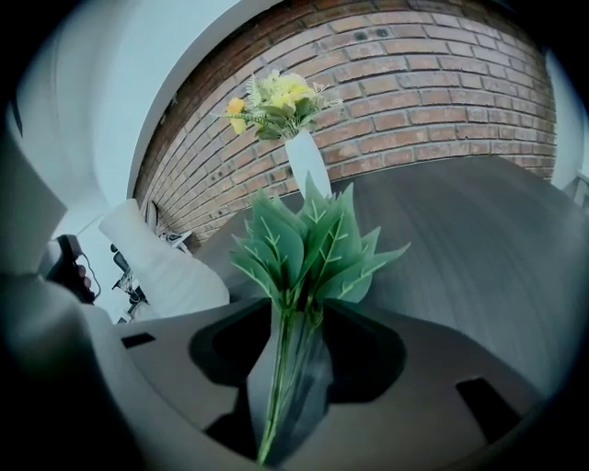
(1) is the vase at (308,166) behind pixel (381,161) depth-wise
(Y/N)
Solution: N.
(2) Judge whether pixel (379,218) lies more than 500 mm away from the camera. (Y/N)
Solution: N.
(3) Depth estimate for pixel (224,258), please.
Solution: Approximately 350 mm.
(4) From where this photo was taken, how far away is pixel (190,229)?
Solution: 992 mm from the camera.
